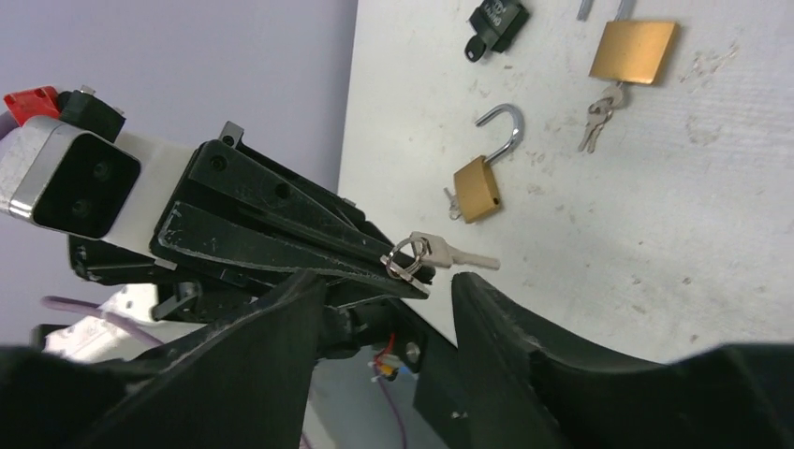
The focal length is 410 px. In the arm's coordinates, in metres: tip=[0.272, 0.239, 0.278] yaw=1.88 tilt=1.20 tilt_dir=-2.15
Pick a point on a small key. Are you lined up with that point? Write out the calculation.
Small key: pixel (442, 256)
Spot straight below the gripper: (428, 268)
Gap right in the image: about 0.003 m
Gap up in the image: about 0.005 m
Image right, in the arm's axes = (cos(yaw), sin(yaw)) = (cos(1.88), sin(1.88)) = (-0.304, 0.953)
Image up, in the arm's axes = (-sin(yaw), cos(yaw)) = (-0.953, -0.304)
Move = gap right * image right + gap up * image up = 0.003 * (-0.304, 0.953) + 0.005 * (-0.953, -0.304) = (-0.006, 0.001) m
New position = tip + move = (0.272, 0.239) + (-0.006, 0.001) = (0.266, 0.240) m
Length of the move = sqrt((-0.006)^2 + 0.001^2) = 0.006 m
Lined up (within 0.02 m)? 0.006 < 0.02, so yes
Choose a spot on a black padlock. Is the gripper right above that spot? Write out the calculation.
Black padlock: pixel (497, 35)
Spot straight below the gripper: (428, 268)
Gap right in the image: about -0.185 m (measured parallel to the ground, though from here the point appears right of the landing spot)
Gap up in the image: about 0.200 m
Image right, in the arm's axes = (cos(yaw), sin(yaw)) = (cos(1.88), sin(1.88)) = (-0.304, 0.953)
Image up, in the arm's axes = (-sin(yaw), cos(yaw)) = (-0.953, -0.304)
Move = gap right * image right + gap up * image up = -0.185 * (-0.304, 0.953) + 0.200 * (-0.953, -0.304) = (-0.134, -0.237) m
New position = tip + move = (0.272, 0.239) + (-0.134, -0.237) = (0.138, 0.002) m
Length of the move = sqrt((-0.134)^2 + (-0.237)^2) = 0.272 m
Lined up (within 0.02 m)? 0.272 >= 0.02, so no
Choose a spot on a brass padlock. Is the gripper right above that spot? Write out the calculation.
Brass padlock: pixel (477, 198)
Spot straight below the gripper: (428, 268)
Gap right in the image: about -0.220 m (measured parallel to the ground, though from here the point appears right of the landing spot)
Gap up in the image: about 0.027 m
Image right, in the arm's axes = (cos(yaw), sin(yaw)) = (cos(1.88), sin(1.88)) = (-0.304, 0.953)
Image up, in the arm's axes = (-sin(yaw), cos(yaw)) = (-0.953, -0.304)
Move = gap right * image right + gap up * image up = -0.220 * (-0.304, 0.953) + 0.027 * (-0.953, -0.304) = (0.041, -0.218) m
New position = tip + move = (0.272, 0.239) + (0.041, -0.218) = (0.313, 0.021) m
Length of the move = sqrt(0.041^2 + (-0.218)^2) = 0.222 m
Lined up (within 0.02 m)? 0.222 >= 0.02, so no
